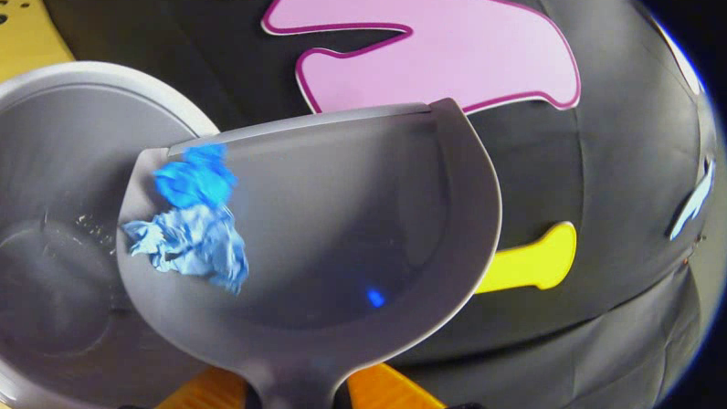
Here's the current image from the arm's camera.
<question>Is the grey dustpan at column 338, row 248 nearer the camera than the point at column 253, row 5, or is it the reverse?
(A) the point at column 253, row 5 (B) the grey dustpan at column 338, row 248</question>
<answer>(B) the grey dustpan at column 338, row 248</answer>
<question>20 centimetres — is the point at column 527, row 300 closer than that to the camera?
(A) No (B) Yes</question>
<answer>(A) No</answer>
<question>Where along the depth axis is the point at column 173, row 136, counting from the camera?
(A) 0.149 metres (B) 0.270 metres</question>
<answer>(A) 0.149 metres</answer>
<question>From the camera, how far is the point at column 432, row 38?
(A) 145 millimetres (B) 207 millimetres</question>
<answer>(B) 207 millimetres</answer>
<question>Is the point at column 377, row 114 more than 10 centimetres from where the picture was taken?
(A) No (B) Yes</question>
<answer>(B) Yes</answer>
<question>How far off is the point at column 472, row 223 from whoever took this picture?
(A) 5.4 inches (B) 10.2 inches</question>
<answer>(A) 5.4 inches</answer>
